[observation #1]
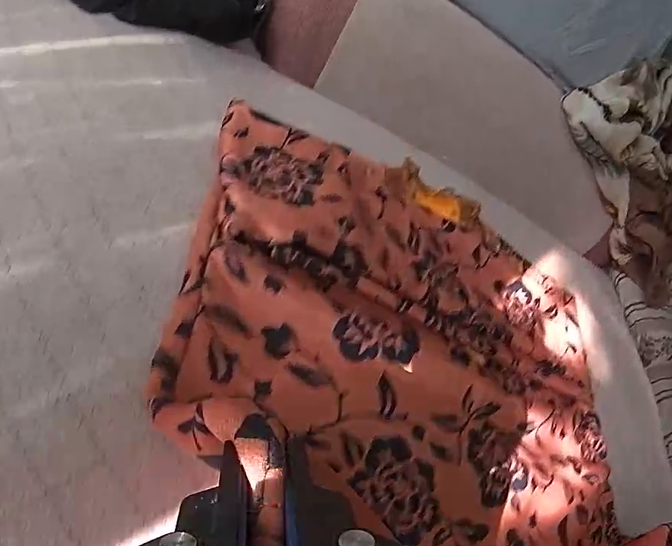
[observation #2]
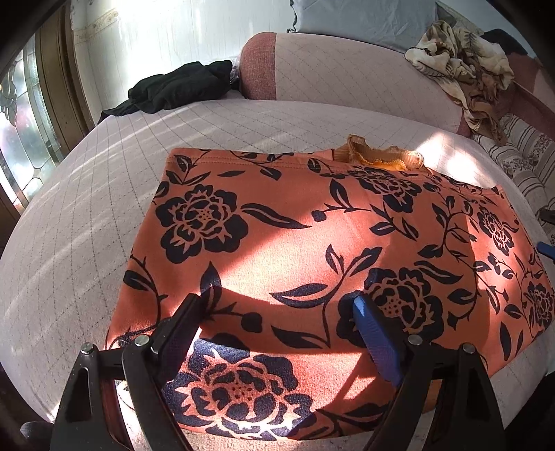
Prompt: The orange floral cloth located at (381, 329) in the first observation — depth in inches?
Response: 12.4 inches

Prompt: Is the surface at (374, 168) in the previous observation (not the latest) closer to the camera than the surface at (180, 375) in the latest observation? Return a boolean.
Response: false

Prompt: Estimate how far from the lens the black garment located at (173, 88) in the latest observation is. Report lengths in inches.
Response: 14.4 inches

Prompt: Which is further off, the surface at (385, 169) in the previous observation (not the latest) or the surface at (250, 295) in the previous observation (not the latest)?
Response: the surface at (385, 169) in the previous observation (not the latest)

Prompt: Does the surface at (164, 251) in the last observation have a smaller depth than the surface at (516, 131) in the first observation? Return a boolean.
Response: true

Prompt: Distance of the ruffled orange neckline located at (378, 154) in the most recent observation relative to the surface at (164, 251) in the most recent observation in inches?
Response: 10.5 inches

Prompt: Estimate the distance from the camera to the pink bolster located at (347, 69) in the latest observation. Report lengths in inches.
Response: 15.9 inches

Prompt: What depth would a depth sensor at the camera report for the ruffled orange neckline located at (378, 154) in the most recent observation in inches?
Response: 9.5 inches

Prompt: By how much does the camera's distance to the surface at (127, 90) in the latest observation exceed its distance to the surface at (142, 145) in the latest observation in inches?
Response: 13.1 inches

